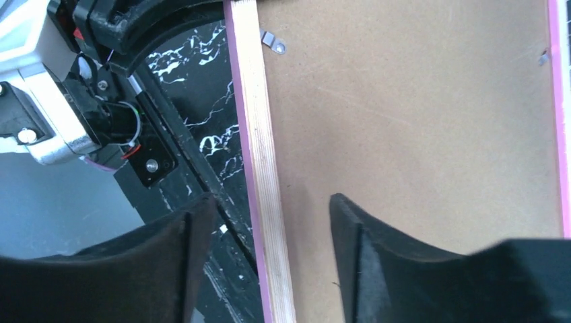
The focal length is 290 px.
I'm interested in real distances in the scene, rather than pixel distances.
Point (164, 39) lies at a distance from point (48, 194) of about 50.2 centimetres.
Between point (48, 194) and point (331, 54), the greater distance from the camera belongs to point (48, 194).
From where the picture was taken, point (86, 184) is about 48.5 centimetres away.
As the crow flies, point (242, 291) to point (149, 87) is 33.4 centimetres.
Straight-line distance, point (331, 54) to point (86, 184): 48.2 centimetres.
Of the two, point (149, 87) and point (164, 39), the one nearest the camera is point (164, 39).
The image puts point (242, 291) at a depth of 42.5 centimetres.
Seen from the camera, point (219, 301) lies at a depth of 43.4 centimetres.
